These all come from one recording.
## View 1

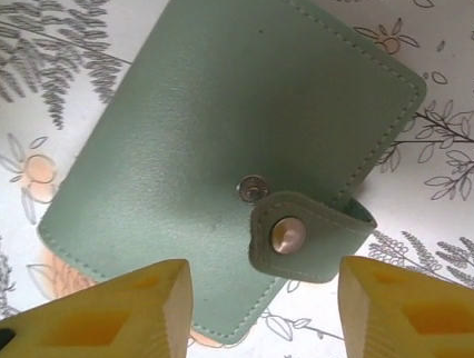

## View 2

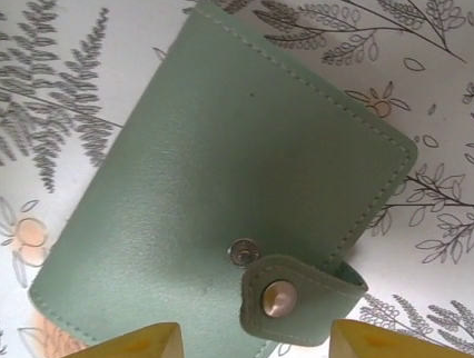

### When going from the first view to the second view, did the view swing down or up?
Up.

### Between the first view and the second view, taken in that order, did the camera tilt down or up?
Up.

